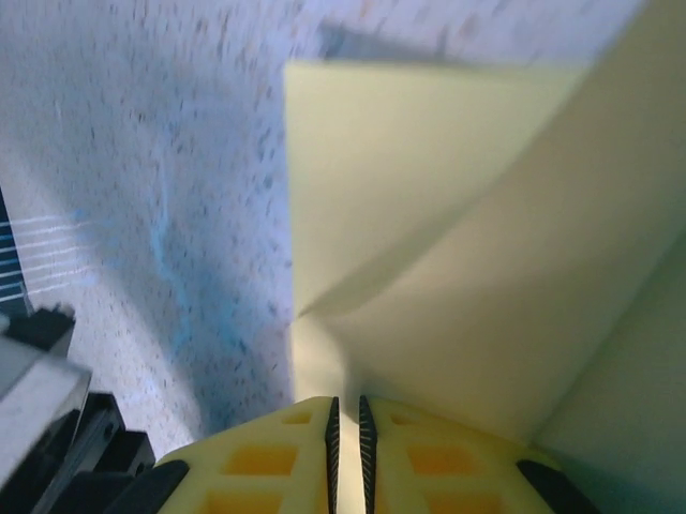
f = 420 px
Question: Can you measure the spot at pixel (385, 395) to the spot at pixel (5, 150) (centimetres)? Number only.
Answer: 48.2

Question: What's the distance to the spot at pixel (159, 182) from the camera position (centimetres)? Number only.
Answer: 15.2

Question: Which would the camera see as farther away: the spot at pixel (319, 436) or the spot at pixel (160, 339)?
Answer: spot at pixel (160, 339)

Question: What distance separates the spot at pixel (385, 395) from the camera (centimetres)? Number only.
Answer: 8.8

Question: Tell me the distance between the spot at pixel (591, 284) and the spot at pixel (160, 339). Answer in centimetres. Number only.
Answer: 18.8

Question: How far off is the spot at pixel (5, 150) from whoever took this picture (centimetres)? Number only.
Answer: 40.3

